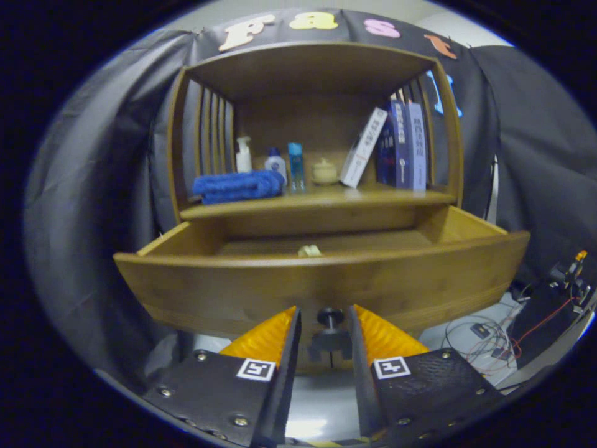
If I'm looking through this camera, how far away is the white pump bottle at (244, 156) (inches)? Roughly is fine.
22 in
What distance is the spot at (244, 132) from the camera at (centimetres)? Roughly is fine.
62 cm
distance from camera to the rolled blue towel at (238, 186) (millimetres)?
373 mm
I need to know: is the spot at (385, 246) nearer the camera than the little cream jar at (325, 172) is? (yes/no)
yes
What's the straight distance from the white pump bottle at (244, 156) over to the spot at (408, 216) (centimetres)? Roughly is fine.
49 cm
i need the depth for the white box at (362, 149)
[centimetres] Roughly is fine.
45 cm
